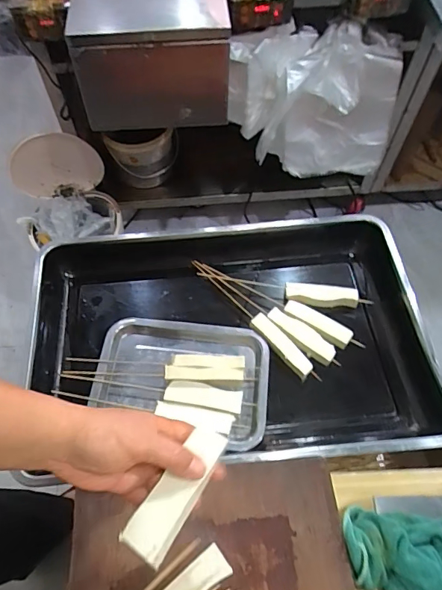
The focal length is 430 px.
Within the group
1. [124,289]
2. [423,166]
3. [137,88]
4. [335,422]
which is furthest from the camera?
[423,166]

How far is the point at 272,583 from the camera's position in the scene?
1.462ft

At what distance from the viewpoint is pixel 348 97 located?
3.496 ft

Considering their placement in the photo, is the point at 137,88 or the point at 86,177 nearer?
the point at 137,88

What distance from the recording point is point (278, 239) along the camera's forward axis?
0.764 m

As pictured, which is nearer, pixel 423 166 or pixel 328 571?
pixel 328 571

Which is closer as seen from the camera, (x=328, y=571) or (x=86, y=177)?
(x=328, y=571)

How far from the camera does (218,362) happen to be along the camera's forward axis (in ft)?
2.120

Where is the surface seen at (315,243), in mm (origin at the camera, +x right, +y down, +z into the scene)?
(167, -90, 772)

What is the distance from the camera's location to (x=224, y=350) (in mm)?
684

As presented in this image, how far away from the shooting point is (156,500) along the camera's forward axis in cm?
35.6

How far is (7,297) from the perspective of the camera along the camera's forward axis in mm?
1487

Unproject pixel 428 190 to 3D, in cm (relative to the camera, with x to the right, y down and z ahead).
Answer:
(74.8, -37.5, 159.0)

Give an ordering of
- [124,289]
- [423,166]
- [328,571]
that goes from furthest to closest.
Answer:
[423,166]
[124,289]
[328,571]

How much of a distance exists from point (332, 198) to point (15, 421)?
1.400 m

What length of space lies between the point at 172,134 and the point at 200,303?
80.5cm

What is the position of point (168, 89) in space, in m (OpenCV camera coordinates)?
(-0.112, -0.431, 0.916)

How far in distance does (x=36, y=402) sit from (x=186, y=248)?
1.475ft

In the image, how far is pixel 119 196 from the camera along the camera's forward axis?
156.2cm

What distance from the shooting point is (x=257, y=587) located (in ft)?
1.450

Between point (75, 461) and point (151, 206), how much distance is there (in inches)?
50.21

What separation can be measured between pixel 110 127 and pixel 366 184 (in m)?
0.909

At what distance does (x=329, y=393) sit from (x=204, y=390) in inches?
7.67
